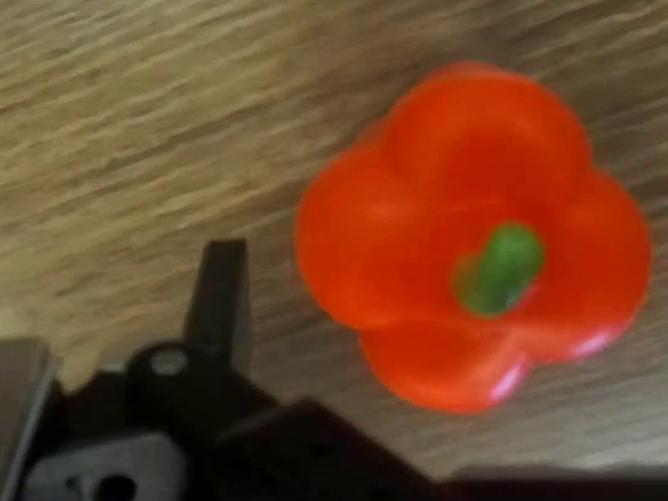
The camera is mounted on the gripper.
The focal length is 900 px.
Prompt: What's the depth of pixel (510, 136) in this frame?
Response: Approximately 13.4 centimetres

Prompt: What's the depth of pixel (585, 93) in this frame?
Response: Approximately 16.6 centimetres

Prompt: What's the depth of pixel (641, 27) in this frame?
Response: Approximately 16.1 centimetres

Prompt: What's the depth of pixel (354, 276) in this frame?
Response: Approximately 14.0 centimetres

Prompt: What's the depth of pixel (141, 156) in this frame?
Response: Approximately 17.5 centimetres

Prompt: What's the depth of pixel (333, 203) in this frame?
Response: Approximately 14.3 centimetres

